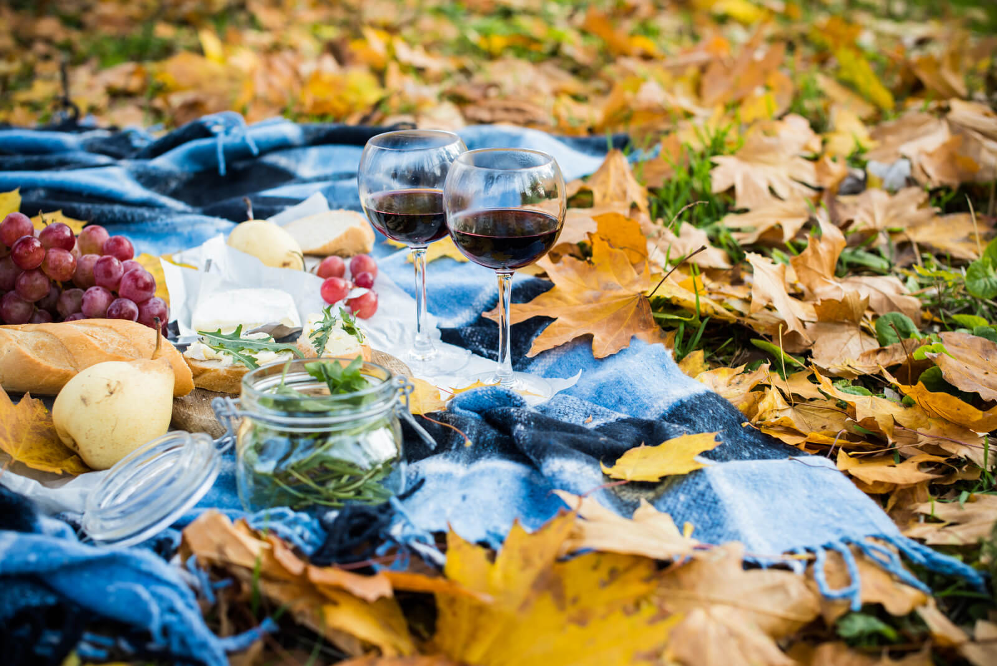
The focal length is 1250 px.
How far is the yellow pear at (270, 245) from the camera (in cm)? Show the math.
Edges: (232, 230), (304, 269)
Physical size ~ 7.9 cm
Apparent size = sqrt((304 - 232)**2 + (269 - 230)**2) = 82 px
Depth = focal length * physical size / apparent size = 1250 * 7.9 / 82 = 120.4 cm
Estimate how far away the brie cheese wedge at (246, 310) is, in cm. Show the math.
Edges: (191, 317), (298, 313)
Physical size ~ 9.4 cm
Apparent size = sqrt((298 - 191)**2 + (317 - 313)**2) = 107 px
Depth = focal length * physical size / apparent size = 1250 * 9.4 / 107 = 109.8 cm
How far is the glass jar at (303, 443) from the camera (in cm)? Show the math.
Edges: (225, 423), (418, 425)
Physical size ~ 13.5 cm
Apparent size = sqrt((418 - 225)**2 + (425 - 423)**2) = 193 px
Depth = focal length * physical size / apparent size = 1250 * 13.5 / 193 = 87.4 cm
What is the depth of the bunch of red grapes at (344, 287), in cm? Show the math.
Edges: (363, 254), (363, 319)
Physical size ~ 6.2 cm
Apparent size = 319 - 254 = 65 px
Depth = focal length * physical size / apparent size = 1250 * 6.2 / 65 = 119.2 cm
